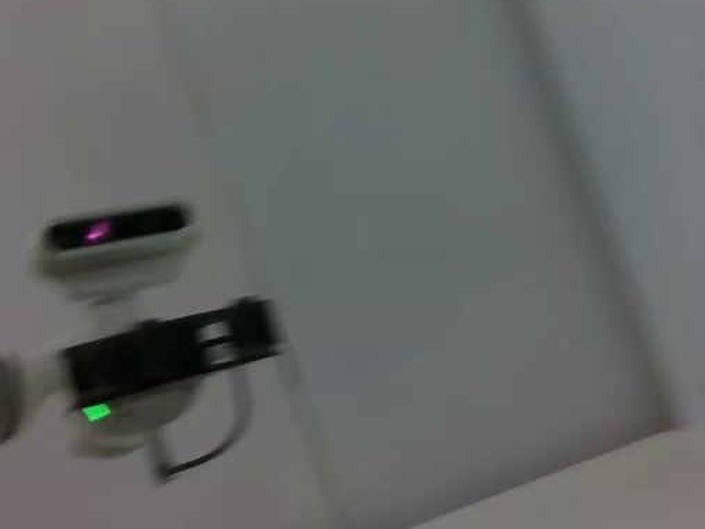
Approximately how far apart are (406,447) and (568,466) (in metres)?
0.176

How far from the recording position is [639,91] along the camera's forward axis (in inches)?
29.83

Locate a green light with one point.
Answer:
(97, 413)

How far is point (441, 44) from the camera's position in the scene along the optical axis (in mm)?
864

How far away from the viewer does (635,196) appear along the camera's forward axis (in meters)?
0.826

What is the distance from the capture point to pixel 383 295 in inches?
34.10

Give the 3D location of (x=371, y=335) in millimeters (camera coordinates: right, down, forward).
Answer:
(19, 72, 865)

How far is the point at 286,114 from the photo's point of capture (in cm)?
83.9

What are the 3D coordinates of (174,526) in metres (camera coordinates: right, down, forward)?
(-0.171, 0.252, 0.831)

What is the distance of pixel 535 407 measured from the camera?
0.892m

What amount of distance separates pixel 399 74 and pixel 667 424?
0.472 metres

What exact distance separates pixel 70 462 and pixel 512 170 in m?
0.523

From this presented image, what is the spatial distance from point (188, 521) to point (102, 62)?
1.466ft

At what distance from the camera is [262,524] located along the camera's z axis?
2.777ft

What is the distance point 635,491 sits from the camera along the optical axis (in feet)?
2.499
